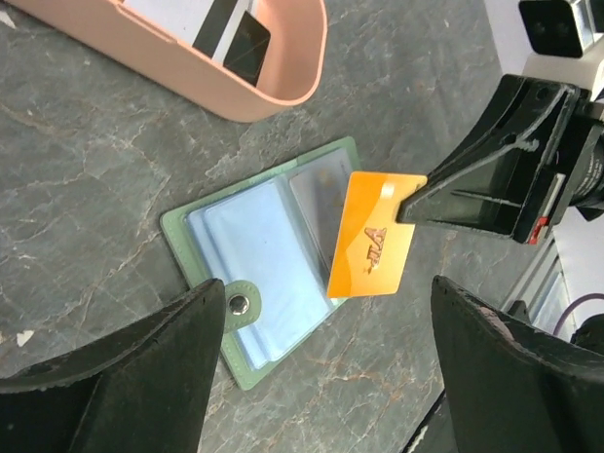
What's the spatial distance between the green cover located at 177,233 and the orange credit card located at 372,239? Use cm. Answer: 11.5 centimeters
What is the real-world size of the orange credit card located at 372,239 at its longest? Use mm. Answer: 80 millimeters
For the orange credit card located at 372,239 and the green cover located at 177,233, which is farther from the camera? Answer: The orange credit card
